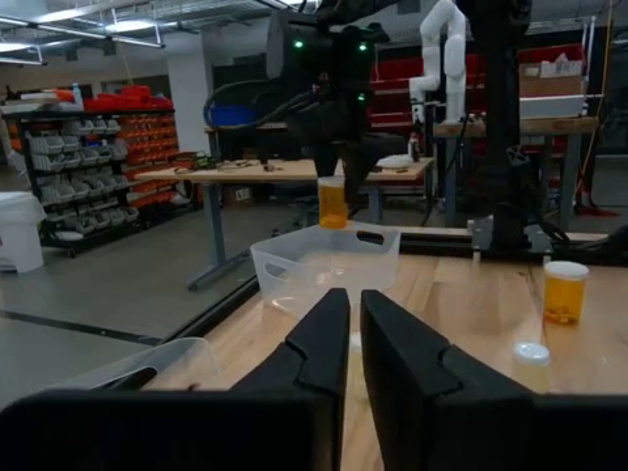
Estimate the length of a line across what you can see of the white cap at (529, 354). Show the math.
True span ≈ 2.7 cm
Endpoints: (513, 354), (548, 354)
Span in pixels = 548 − 513 = 35 px
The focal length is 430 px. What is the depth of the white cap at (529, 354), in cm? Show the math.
Distance from the camera = focal length × true span / span in pixels = 430 × 2.7 / 35 = 33.2 cm
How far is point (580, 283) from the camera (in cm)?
48.0
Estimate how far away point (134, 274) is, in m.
3.443
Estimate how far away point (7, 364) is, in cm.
223.1
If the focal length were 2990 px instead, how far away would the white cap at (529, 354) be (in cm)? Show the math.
Distance from the camera = focal length × true span / span in pixels = 2990 × 2.7 / 35 = 230.7 cm
